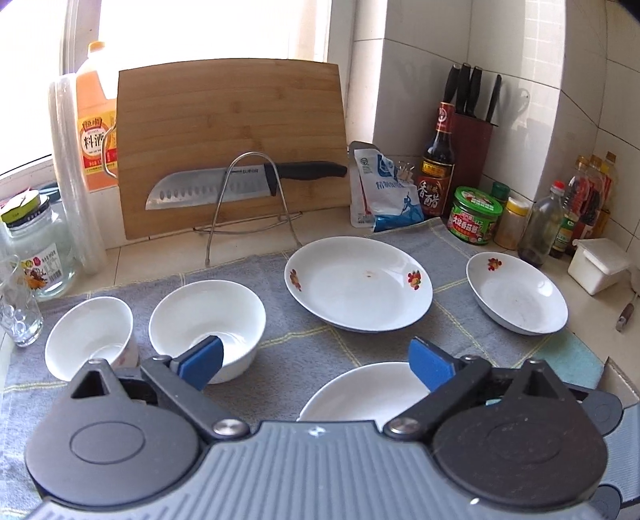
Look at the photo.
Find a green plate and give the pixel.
not found

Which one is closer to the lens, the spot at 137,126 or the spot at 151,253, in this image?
the spot at 137,126

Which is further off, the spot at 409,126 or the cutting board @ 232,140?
the spot at 409,126

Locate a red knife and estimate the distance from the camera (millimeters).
red knife not found

